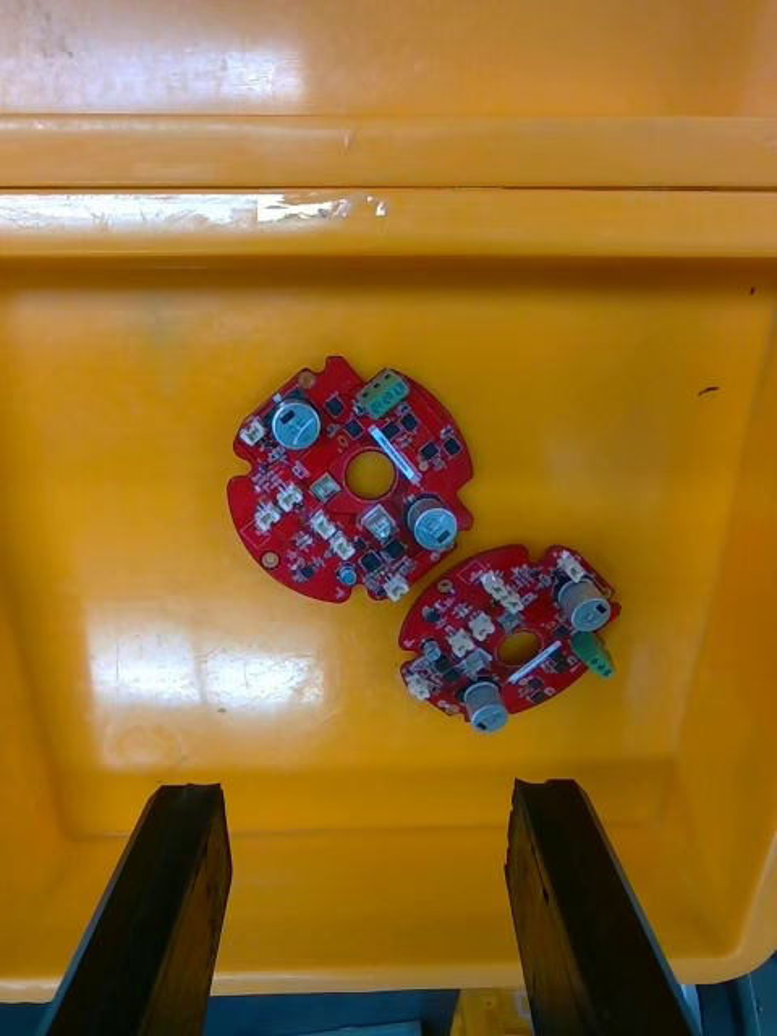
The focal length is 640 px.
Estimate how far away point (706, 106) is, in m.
0.20
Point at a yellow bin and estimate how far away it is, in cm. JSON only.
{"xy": [590, 250], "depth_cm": 15.8}
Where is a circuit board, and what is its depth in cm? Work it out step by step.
Position in the image: (298, 509)
Opposite edges: (261, 564), (438, 402)
Span in the image = √((438 − 261)² + (564 − 402)²) = 240 px
Actual span ≈ 9.3 cm
Depth = focal length × actual span ÷ span in the image = 640 × 9.3 ÷ 240 = 24.8 cm
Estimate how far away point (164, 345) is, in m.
0.22
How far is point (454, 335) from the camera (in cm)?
22.6
